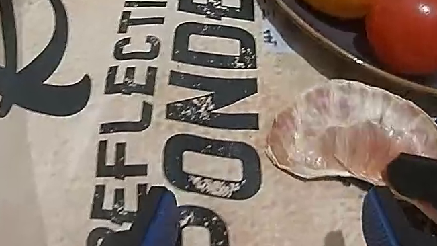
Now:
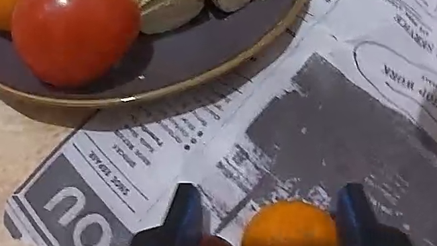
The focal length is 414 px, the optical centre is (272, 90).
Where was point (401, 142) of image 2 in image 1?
out of view
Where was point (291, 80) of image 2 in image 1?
out of view
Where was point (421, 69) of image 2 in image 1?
out of view
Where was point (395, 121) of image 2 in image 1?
out of view
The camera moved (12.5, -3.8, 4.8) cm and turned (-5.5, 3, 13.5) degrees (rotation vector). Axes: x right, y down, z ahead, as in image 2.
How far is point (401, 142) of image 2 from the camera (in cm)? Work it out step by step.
Match in image 1: out of view, so can't triangulate
Depth by eye ≈ 16.9 cm
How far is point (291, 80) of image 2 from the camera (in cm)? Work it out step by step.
Match in image 1: out of view, so can't triangulate
Depth by eye ≈ 17.9 cm
